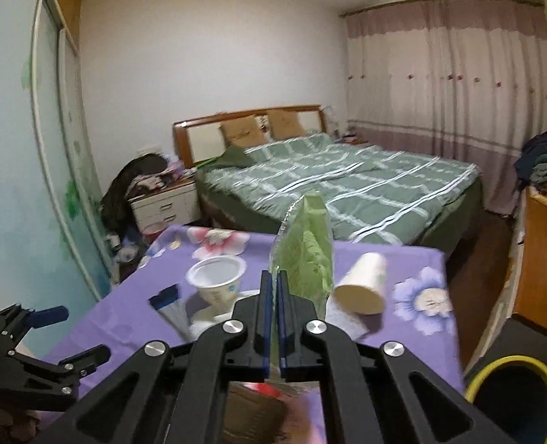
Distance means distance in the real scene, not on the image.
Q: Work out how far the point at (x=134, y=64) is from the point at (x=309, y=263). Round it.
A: 2.6 m
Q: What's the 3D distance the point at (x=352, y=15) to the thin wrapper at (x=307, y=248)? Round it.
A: 4.0 m
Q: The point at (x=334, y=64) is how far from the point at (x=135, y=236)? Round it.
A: 3.3 m
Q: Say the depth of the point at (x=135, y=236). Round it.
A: 1.9 m
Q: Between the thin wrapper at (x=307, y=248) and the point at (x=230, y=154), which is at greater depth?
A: the point at (x=230, y=154)
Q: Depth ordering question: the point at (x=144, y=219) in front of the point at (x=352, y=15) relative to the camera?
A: yes
